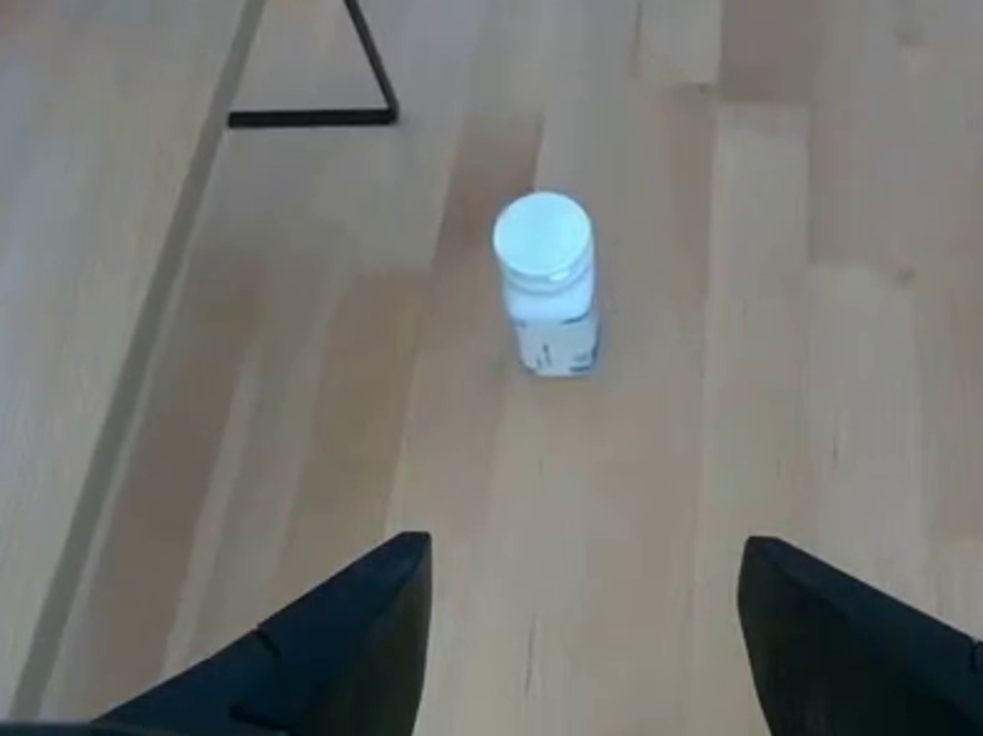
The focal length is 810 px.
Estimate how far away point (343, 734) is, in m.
0.071
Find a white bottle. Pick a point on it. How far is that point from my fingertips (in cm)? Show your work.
Where the fingertips would meet: pixel (591, 577), depth ≈ 11.0 cm
White bottle: pixel (545, 225), depth ≈ 32.1 cm
Ahead = object depth − fingertip depth = 32.1 − 11.0 = 21.1 cm
Right of the fingertips ≈ 0.1 cm
Down from the fingertips ≈ -10.3 cm
Total distance = √(ahead² + right² + down²) = √(21.1² + 0.1² + (-10.3)²) = 23.5 cm
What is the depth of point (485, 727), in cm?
33.7
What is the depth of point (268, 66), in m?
0.498
